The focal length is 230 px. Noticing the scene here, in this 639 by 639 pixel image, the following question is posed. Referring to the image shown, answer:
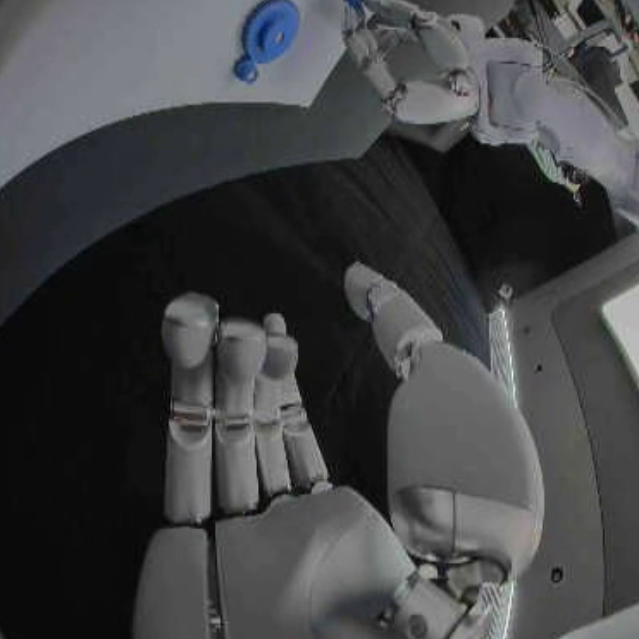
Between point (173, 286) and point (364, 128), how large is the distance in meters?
0.574

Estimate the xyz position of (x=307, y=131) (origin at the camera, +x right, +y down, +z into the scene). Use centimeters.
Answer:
(-2.6, -28.8, 39.6)

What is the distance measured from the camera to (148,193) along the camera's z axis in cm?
22.4

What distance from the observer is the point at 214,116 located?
0.219 meters

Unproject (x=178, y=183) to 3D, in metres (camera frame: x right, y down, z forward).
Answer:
(-0.182, -0.145, 0.255)

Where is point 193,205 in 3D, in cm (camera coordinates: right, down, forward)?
(-18.6, -13.9, 30.7)

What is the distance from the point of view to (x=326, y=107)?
36.7cm

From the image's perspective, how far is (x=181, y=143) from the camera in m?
0.212

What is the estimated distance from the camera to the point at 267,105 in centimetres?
26.8

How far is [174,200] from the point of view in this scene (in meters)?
0.274

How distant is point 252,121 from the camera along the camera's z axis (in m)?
0.274

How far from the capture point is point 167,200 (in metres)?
0.261

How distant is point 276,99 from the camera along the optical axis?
0.261 m

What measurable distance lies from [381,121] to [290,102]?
17.17 inches
